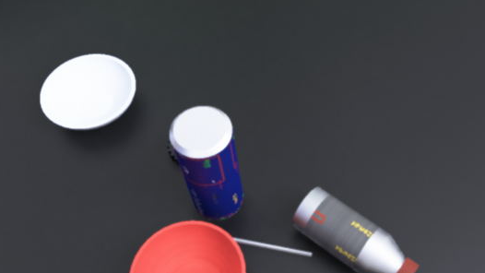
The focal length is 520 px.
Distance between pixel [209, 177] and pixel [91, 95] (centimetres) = 25.0
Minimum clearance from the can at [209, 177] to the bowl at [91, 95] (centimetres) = 11.7
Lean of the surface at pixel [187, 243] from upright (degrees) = 34
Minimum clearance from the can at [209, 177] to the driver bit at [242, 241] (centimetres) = 2.2
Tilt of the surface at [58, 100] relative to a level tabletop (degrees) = 41
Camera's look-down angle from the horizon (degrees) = 57
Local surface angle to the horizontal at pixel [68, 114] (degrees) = 36
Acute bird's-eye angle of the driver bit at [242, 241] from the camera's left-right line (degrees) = 14
